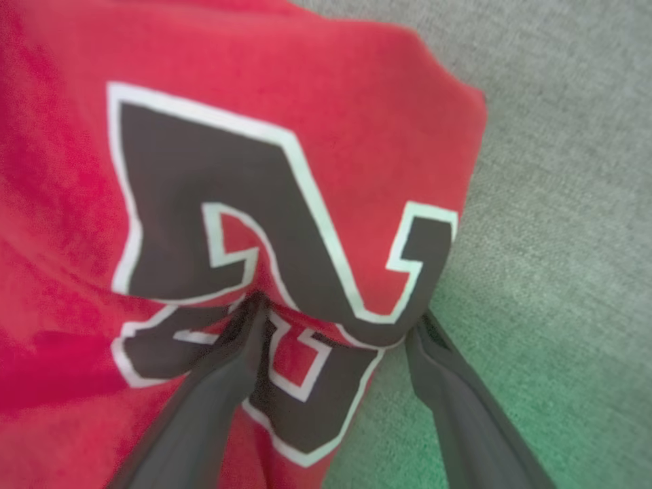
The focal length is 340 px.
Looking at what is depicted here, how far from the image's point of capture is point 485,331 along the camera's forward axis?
0.283 feet

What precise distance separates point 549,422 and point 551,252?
4.4 centimetres

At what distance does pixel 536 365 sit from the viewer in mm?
85

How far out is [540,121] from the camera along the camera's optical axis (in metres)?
0.087

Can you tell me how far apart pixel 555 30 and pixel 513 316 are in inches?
3.11

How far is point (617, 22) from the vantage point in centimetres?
8.7

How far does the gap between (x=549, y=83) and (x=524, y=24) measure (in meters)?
0.018

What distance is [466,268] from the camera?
0.087m

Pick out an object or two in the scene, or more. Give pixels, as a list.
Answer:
- garment [98,170]

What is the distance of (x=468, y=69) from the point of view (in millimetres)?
90

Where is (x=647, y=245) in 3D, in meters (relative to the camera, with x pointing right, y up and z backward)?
(0.083, 0.000, -0.083)

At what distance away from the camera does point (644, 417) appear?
0.082m

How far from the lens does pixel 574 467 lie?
8.3 centimetres

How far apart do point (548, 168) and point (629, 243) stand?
2.8 cm

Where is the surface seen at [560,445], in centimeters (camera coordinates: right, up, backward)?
(6.1, -5.2, -8.4)
